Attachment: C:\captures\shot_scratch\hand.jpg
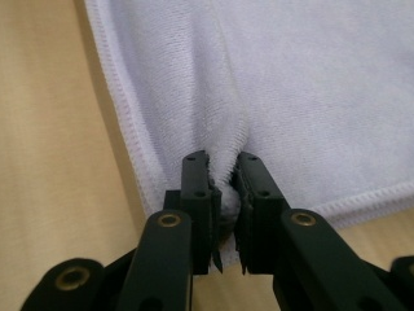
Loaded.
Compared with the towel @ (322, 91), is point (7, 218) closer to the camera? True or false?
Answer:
true
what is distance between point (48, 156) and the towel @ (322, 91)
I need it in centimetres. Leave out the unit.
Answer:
15.6
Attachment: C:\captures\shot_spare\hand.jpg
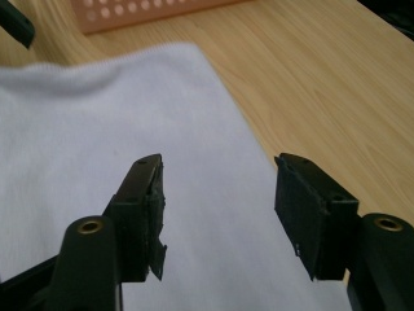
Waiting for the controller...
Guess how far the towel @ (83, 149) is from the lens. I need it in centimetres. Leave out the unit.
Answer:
22.8
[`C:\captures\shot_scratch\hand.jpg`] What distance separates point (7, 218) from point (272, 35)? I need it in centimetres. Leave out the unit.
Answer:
17.7
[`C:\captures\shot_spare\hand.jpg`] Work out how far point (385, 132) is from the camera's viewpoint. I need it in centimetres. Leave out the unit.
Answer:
27.8
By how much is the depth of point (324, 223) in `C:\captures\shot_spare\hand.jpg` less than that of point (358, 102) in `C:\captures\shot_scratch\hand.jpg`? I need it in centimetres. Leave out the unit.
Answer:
9.5
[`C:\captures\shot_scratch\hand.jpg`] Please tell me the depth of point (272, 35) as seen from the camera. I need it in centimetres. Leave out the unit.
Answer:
17.8
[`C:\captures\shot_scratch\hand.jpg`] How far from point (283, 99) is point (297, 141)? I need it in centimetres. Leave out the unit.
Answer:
3.0
